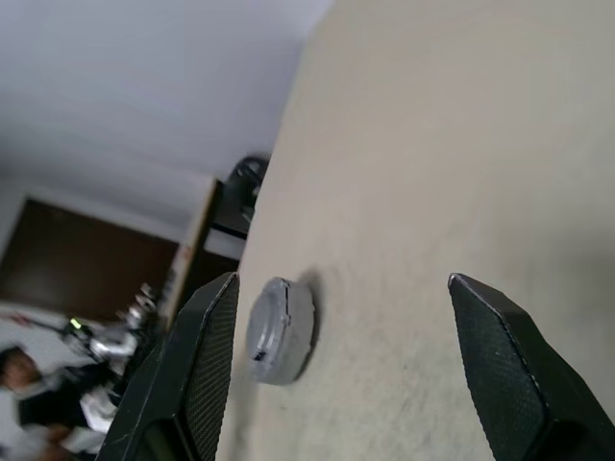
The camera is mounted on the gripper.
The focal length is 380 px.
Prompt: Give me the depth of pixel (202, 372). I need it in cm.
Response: 7.2 cm.

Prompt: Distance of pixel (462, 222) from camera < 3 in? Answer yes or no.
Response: No.

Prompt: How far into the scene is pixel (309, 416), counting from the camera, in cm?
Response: 26.1 cm.

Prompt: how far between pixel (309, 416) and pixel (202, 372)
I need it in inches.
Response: 8.5 in.

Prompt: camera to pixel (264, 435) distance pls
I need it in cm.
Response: 31.4 cm.

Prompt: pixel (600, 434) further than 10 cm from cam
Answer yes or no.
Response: No.

